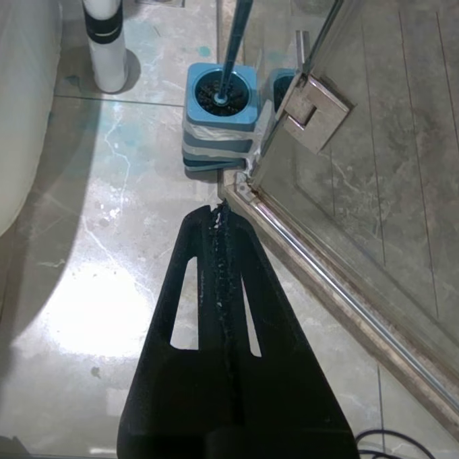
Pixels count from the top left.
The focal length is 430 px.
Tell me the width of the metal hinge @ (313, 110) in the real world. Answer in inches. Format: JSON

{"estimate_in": 2.6}

